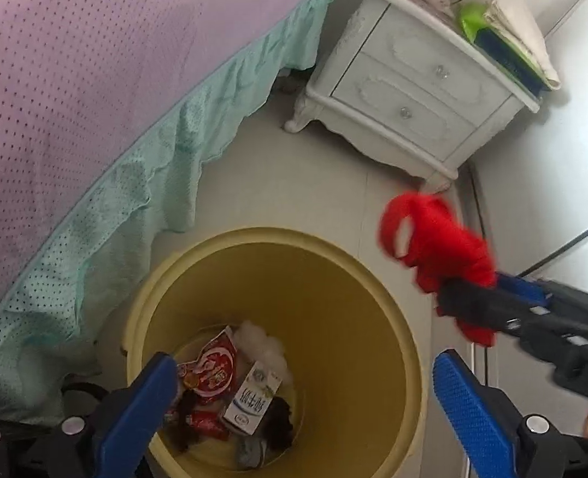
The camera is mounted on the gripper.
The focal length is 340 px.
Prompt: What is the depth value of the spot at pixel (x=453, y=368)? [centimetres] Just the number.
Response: 9.1

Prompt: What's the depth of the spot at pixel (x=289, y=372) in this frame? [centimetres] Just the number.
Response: 51.0

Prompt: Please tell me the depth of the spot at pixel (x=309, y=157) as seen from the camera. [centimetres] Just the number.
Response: 84.9

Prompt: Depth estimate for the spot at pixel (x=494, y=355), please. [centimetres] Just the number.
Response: 53.6

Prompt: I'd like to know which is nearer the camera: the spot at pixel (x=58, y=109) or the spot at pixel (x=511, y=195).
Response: spot at pixel (x=58, y=109)

